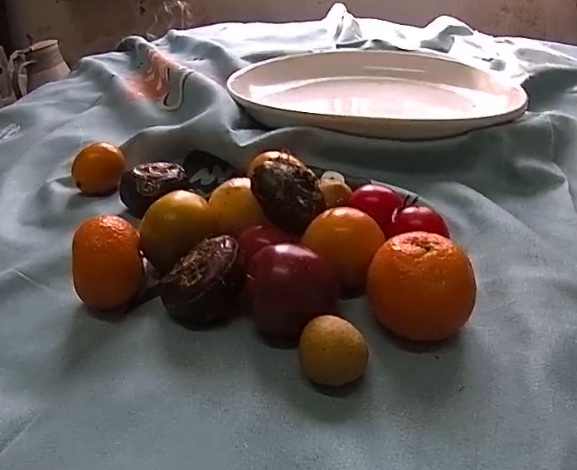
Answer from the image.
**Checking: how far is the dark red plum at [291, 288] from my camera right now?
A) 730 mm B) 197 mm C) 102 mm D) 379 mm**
B

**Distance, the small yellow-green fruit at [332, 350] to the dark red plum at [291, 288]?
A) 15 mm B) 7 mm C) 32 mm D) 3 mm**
C

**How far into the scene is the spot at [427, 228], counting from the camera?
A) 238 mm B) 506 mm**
A

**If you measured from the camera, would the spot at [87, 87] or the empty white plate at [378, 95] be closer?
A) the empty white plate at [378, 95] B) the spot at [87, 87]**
A

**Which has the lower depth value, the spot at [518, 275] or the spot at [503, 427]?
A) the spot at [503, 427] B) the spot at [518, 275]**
A

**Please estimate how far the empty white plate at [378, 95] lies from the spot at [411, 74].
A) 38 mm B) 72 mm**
B

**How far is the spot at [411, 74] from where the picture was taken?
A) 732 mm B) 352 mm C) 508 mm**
C

